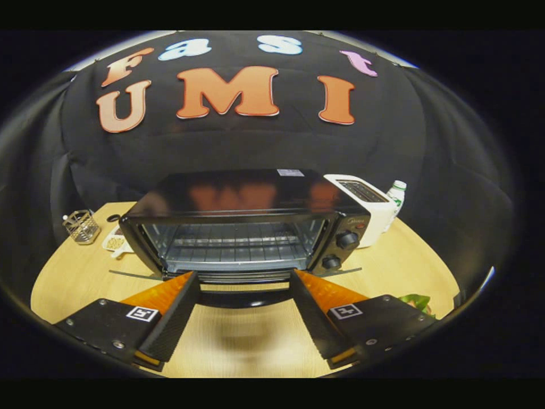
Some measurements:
Based on this photo, what's the distance between the point at x=314, y=265 and the point at x=119, y=248 (millimetres)? Tell me briefly.
Answer:
Roughly 502 mm.
Please determine how far apart the white bottle at x=396, y=196 and the round table at x=91, y=272 are. Report lengths in millimetres. Tell me briefly.
Answer:
Roughly 850 mm in a straight line.
What is the distance between the camera and the white bottle at x=396, y=196 (millimetres)? Tell me briefly.
Answer:
About 442 mm.
depth check: the point at x=301, y=153 vs the round table at x=91, y=272, which is farther
Tell me briefly.
Answer:
Farther: the point at x=301, y=153
Relative to the point at x=314, y=265, how far back does the point at x=119, y=248 sit (millimetres)? Tell me briefly.
Answer:
Approximately 63 mm.
